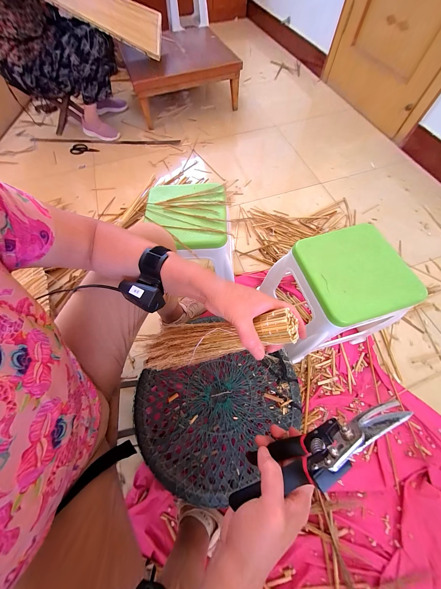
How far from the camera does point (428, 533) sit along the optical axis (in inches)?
19.87

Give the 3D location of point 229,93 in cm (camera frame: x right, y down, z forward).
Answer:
(6.9, -149.0, 147.0)

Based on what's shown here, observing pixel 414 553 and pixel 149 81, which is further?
pixel 149 81

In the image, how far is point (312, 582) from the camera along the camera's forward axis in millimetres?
485

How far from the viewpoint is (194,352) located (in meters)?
0.303

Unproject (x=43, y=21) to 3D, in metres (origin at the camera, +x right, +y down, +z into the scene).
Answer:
(-0.923, -1.423, 1.036)

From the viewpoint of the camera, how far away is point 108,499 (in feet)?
1.075

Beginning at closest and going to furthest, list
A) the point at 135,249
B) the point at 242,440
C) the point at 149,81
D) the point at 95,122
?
1. the point at 135,249
2. the point at 242,440
3. the point at 149,81
4. the point at 95,122

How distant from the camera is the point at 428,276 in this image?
32.97 inches

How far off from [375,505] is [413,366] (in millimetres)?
439

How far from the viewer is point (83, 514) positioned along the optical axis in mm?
308

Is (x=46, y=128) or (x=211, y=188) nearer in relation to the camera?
(x=211, y=188)

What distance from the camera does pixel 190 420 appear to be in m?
0.438

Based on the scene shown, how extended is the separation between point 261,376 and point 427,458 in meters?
0.582

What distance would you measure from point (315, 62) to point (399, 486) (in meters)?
2.828

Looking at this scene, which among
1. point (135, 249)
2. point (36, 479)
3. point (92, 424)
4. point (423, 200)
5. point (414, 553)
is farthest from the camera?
point (423, 200)

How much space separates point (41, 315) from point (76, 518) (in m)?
0.324

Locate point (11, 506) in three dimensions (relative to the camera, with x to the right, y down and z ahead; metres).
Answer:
(-0.185, 0.188, 0.176)

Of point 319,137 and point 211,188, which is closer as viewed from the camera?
point 211,188

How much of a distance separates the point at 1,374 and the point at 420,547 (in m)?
0.949

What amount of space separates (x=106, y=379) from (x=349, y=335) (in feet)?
2.263

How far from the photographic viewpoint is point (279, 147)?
1246mm

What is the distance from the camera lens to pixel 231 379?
47.8 cm
